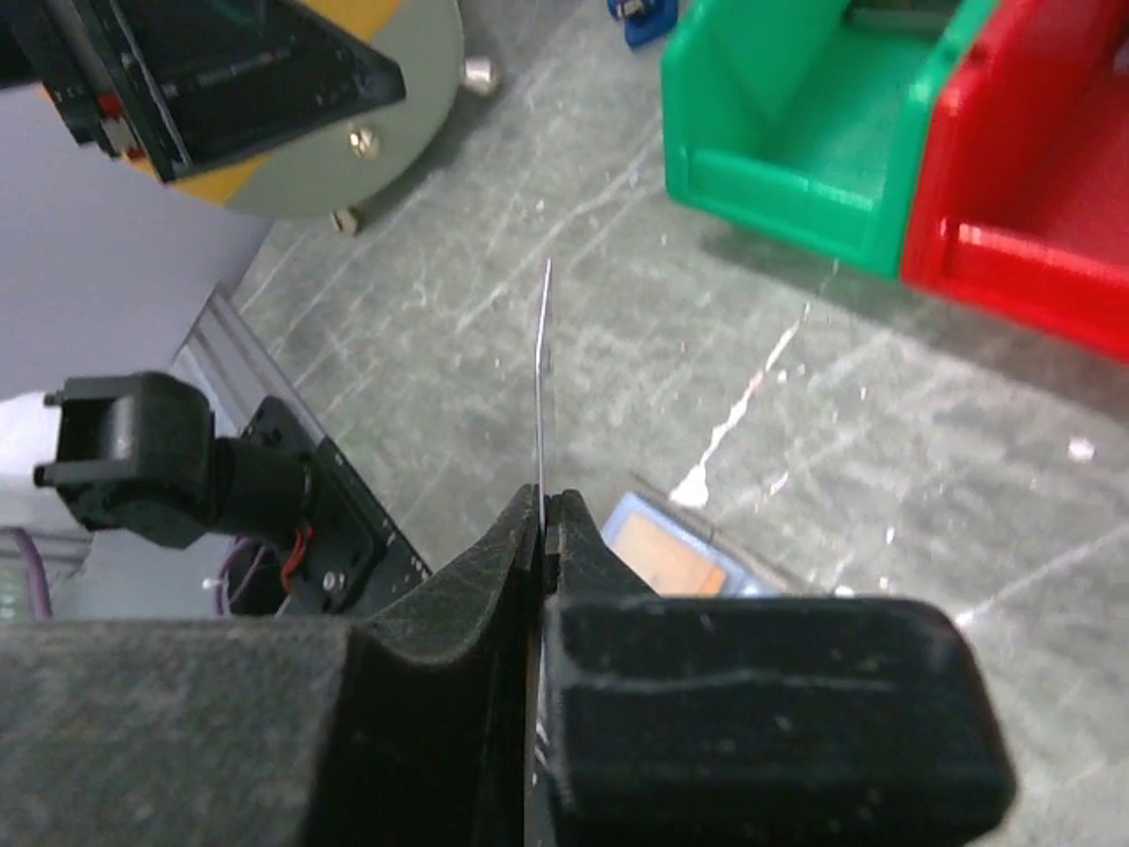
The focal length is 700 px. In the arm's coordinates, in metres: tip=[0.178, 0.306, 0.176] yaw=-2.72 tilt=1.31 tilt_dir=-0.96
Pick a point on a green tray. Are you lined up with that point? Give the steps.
Green tray: at (798, 110)
Where the gripper would land, going straight down: (811, 582)
Offset right in the image: about 0.023 m
Offset up in the image: about 0.223 m
Image right, in the arm's axes = (cos(yaw), sin(yaw)) = (cos(-2.72), sin(-2.72)) = (-0.912, -0.409)
Image up, in the arm's axes = (-sin(yaw), cos(yaw)) = (0.409, -0.912)
Move = offset right * image right + offset up * image up = 0.023 * (-0.912, -0.409) + 0.223 * (0.409, -0.912) = (0.070, -0.213) m
New position = tip + move = (0.178, 0.306) + (0.070, -0.213) = (0.248, 0.093) m
Distance to move = sqrt(0.070^2 + (-0.213)^2) = 0.224 m
Lined up (within 0.02 m)? 0.224 >= 0.02, so no
